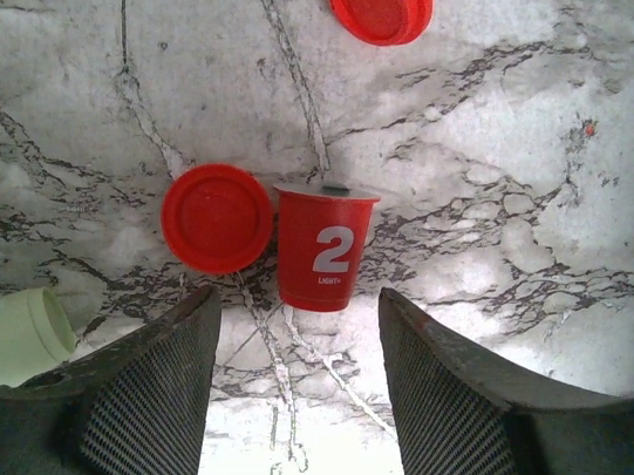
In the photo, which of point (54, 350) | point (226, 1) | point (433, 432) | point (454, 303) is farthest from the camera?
point (454, 303)

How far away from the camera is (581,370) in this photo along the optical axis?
0.618 feet

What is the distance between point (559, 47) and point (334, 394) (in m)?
0.157

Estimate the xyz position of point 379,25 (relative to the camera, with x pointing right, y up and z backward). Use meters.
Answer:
(0.020, 0.069, -0.149)

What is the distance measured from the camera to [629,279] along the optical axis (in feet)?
0.619

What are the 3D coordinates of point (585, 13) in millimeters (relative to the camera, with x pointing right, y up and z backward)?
(102, 85, -177)

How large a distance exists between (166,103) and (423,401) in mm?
123

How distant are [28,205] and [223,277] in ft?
0.226

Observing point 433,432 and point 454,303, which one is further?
point 454,303

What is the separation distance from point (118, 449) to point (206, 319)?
0.059 metres

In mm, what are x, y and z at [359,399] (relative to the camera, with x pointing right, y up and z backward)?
(16, -61, -174)

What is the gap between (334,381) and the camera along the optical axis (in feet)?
0.562

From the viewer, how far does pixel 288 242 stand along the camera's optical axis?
142mm

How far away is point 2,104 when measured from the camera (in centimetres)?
14.6

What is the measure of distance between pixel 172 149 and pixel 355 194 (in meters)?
0.064

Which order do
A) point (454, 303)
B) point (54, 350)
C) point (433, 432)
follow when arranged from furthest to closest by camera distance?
point (454, 303), point (54, 350), point (433, 432)

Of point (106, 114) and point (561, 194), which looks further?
point (561, 194)

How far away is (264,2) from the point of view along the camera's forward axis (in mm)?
157

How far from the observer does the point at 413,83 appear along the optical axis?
0.168 metres

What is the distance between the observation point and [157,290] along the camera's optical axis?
0.520ft

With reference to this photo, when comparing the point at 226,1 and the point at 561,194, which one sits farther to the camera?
the point at 561,194

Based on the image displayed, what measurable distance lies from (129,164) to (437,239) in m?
0.114

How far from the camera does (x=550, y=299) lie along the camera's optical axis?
18.4cm
